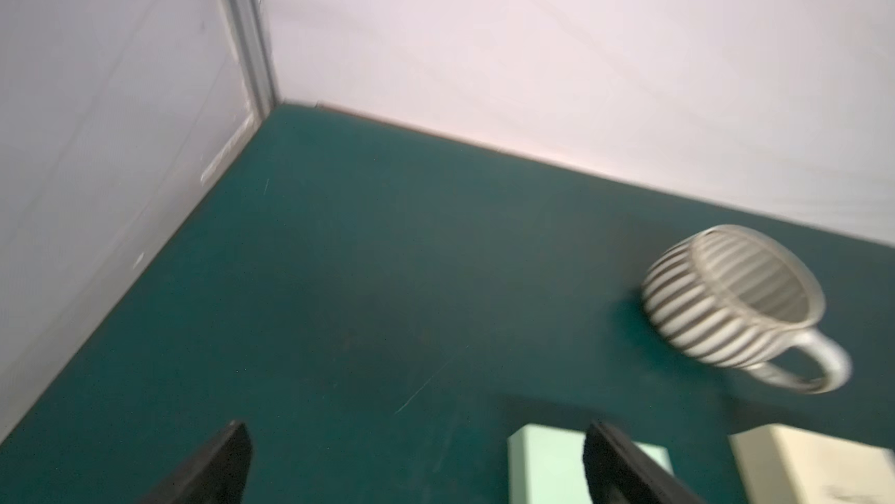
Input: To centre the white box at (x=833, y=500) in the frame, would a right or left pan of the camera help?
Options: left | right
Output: right
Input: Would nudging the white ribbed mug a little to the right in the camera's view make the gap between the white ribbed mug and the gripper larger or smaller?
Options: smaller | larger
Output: larger
